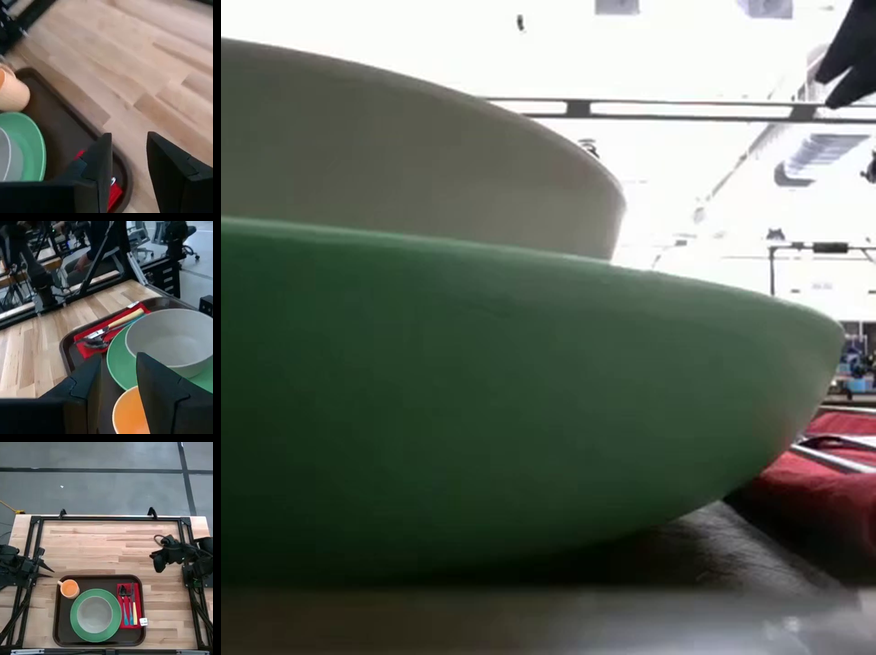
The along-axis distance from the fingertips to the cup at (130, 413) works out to 11.1 centimetres.
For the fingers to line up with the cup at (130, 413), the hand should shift 2.5 centimetres right.
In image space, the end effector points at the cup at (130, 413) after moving down.
